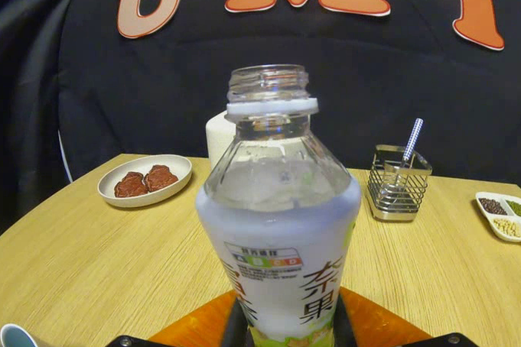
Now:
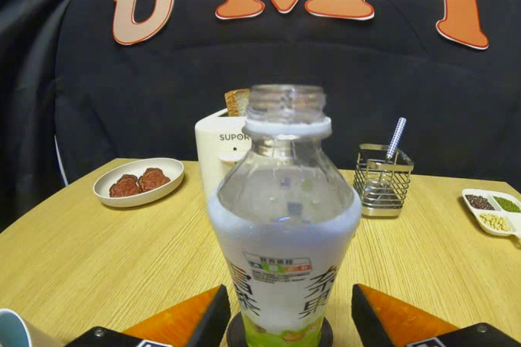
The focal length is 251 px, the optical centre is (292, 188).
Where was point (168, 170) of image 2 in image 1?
[175, 168]
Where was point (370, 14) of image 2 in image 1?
[386, 10]
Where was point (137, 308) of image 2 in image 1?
[147, 318]
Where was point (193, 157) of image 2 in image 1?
[202, 154]
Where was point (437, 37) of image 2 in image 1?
[453, 37]
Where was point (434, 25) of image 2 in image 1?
[450, 24]
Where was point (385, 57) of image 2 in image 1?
[402, 55]
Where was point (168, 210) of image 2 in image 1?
[176, 211]
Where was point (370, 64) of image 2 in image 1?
[386, 62]
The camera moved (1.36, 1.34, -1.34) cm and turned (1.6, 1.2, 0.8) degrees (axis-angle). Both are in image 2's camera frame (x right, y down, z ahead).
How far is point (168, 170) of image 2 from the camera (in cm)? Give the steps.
In image 1: (175, 168)
Lens distortion: too large to triangulate
Depth ≈ 51.0 cm
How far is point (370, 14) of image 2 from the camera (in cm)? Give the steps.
In image 1: (386, 10)
Lens distortion: too large to triangulate
Depth ≈ 37.9 cm
